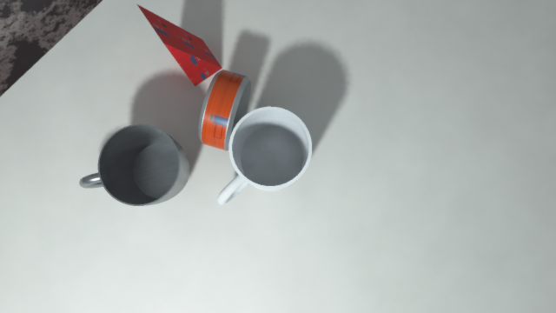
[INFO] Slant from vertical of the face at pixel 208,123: 57 deg
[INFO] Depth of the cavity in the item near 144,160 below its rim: 8 centimetres
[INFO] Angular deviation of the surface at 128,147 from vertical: 6 deg
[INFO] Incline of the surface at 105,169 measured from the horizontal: 89 deg
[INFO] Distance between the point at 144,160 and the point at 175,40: 16 centimetres
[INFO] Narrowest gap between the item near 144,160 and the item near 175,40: 7 centimetres
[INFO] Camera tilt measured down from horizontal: 84 deg
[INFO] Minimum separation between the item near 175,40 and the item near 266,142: 8 centimetres
